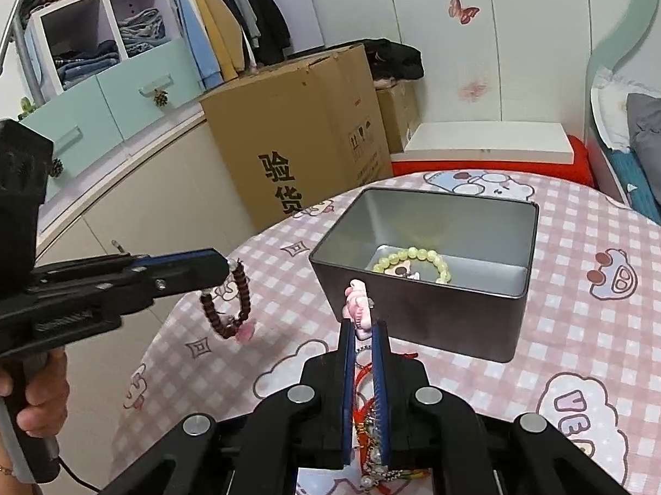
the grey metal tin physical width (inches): 4.5
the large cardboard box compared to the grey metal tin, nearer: grey metal tin
